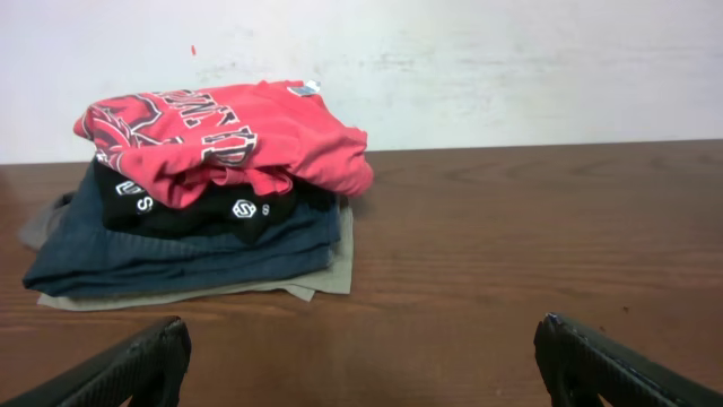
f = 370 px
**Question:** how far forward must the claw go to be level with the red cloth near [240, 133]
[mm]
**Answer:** 232 mm.

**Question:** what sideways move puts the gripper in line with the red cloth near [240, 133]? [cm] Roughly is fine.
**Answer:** Left 10 cm.

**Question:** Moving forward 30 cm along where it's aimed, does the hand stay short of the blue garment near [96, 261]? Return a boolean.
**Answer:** False

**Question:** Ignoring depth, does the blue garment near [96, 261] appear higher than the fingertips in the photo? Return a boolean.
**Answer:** True.

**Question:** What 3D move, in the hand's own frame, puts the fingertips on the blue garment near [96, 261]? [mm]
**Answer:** Left 208 mm, down 93 mm, forward 163 mm.

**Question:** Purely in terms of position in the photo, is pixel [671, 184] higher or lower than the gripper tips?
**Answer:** Higher.

